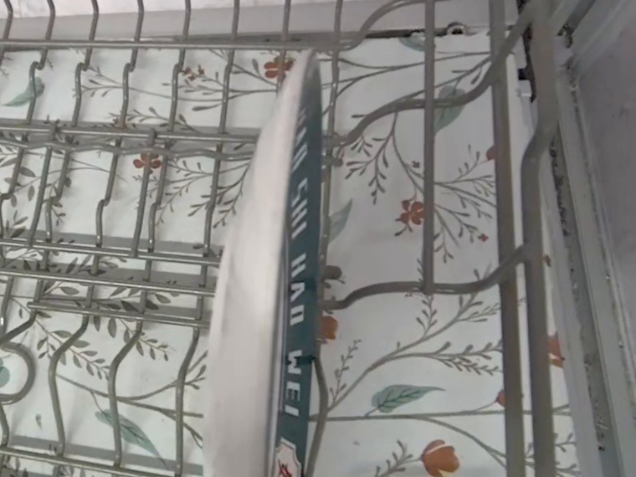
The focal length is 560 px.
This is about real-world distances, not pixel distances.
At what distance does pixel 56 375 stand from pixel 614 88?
0.338 m

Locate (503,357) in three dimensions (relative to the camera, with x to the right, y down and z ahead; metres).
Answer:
(0.078, 0.051, 0.287)

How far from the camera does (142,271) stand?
0.279 meters

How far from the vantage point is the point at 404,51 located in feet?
1.150

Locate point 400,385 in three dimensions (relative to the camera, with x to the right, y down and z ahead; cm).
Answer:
(3.5, 6.4, 28.1)

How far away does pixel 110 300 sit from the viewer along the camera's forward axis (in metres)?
0.271

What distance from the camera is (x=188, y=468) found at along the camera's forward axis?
0.814ft

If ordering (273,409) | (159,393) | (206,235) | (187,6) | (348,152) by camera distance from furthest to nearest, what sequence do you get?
(187,6) → (348,152) → (206,235) → (159,393) → (273,409)

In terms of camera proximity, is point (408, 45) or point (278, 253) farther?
point (408, 45)

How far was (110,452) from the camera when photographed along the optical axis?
0.244 metres

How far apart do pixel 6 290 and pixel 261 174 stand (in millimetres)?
218

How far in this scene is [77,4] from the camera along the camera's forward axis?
1.101 ft

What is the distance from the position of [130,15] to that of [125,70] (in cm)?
4.1

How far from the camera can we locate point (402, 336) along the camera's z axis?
0.290 metres

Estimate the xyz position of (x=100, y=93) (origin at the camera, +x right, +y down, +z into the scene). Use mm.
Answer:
(-127, -81, 318)

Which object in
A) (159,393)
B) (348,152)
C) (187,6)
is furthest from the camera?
(187,6)

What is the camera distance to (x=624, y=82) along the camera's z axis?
14.79 inches

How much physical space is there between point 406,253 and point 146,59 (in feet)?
0.590

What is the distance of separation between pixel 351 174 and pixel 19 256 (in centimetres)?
18.2

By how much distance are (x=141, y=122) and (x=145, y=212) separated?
0.054 m

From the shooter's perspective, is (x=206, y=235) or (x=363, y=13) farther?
(x=363, y=13)

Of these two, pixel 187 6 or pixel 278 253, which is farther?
pixel 187 6

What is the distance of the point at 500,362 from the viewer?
29.1cm
